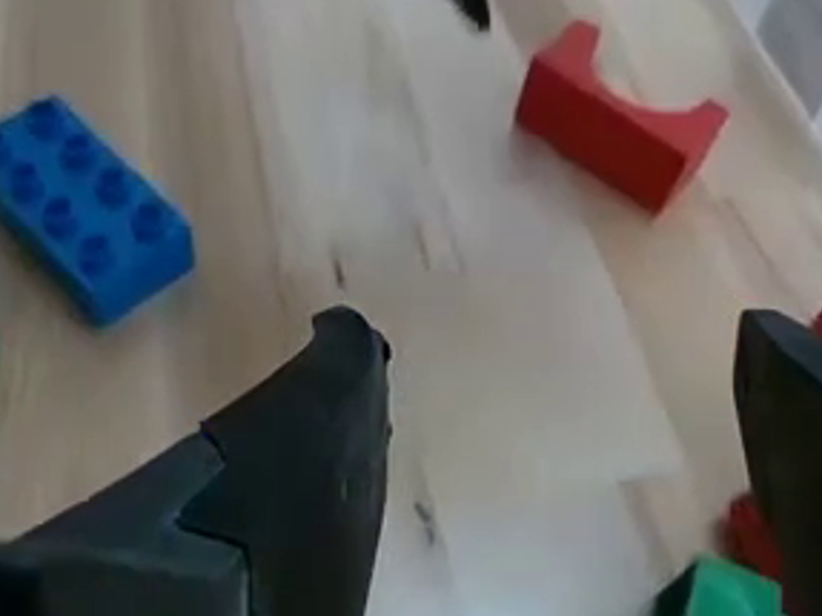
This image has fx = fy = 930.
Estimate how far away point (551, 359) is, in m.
0.265
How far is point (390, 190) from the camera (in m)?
0.294
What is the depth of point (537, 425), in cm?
25.1
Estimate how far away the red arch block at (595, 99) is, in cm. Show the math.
True span ≈ 6.4 cm
Endpoints: (531, 57), (698, 168)
Apparent span = √((698 − 531)² + (168 − 57)²) = 201 px
Distance = focal length × true span / apparent span = 930 × 6.4 / 201 = 29.6 cm
